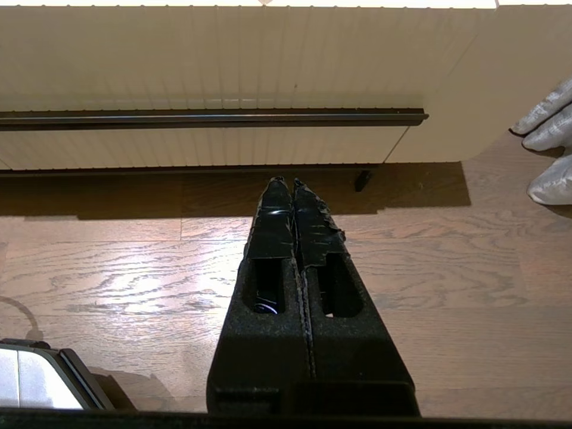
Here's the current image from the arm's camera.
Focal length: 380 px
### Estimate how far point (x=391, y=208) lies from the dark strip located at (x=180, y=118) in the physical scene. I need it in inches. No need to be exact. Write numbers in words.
eighteen inches

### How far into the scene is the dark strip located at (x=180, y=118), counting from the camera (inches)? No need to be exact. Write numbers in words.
eighteen inches

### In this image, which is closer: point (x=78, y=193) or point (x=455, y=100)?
point (x=455, y=100)

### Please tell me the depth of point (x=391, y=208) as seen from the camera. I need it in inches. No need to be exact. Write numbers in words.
thirty inches

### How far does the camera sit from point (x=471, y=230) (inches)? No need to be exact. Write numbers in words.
thirty inches

